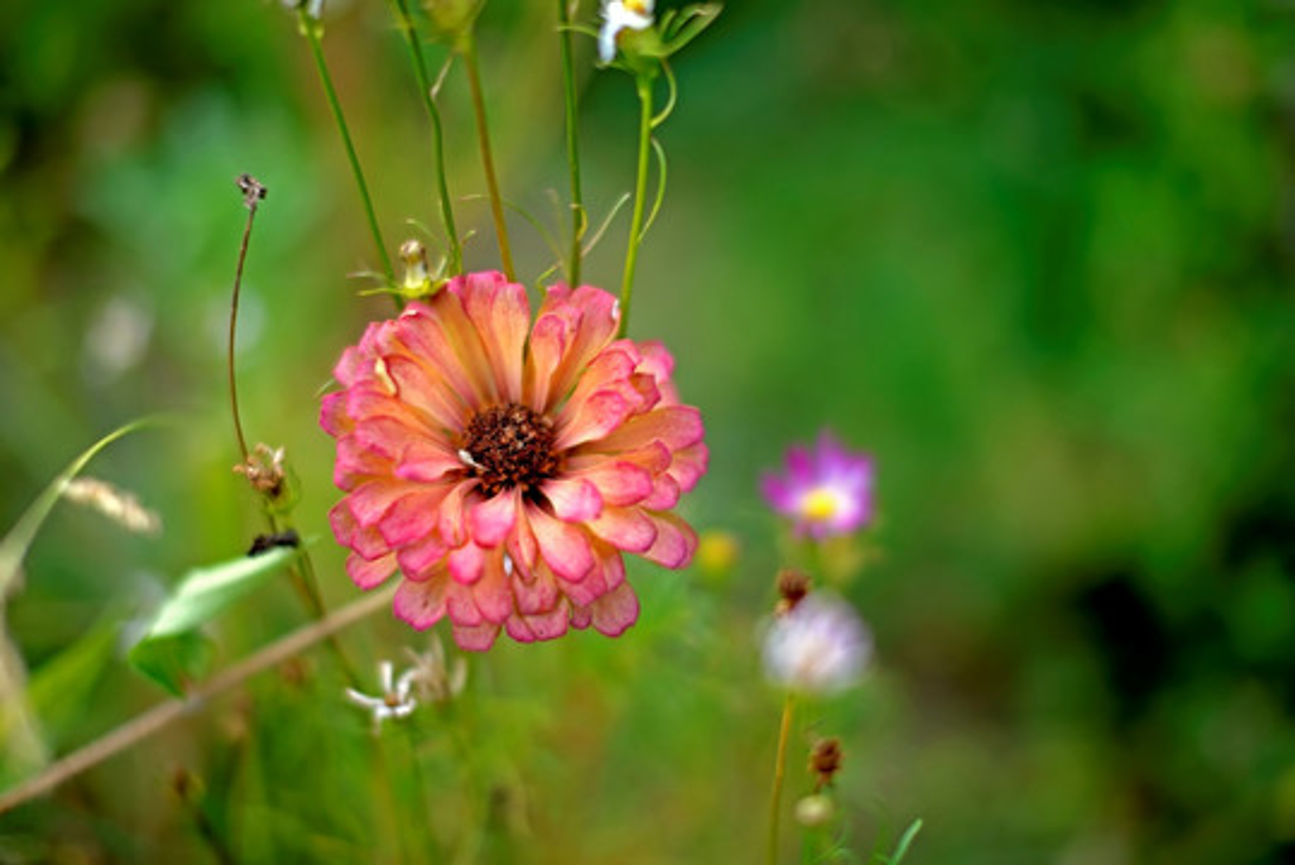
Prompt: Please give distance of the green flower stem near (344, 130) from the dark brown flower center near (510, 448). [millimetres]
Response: I'd say 64 mm.

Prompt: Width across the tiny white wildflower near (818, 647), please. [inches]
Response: Best guess: 0.9 in.

